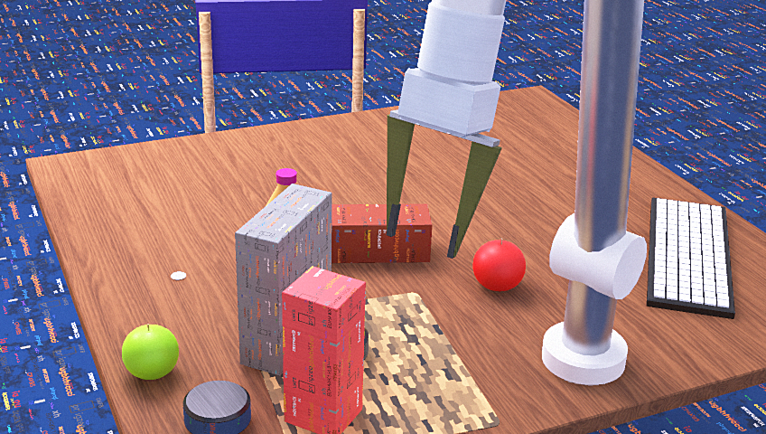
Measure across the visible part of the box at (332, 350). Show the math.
True span ≈ 10.2 cm
Edge pixels: (283, 349), (363, 351)
Span in the image = √((363 - 283)² + (351 - 349)²) = 80 px
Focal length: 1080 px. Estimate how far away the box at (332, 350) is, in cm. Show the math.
Distance = focal length · true span / span in the image = 1080 · 10.2 / 80 = 137.7 cm
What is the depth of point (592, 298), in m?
1.437
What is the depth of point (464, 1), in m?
0.987
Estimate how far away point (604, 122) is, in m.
1.293
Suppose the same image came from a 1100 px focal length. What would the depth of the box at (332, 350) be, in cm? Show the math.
Distance = focal length · true span / span in the image = 1100 · 10.2 / 80 = 140.2 cm
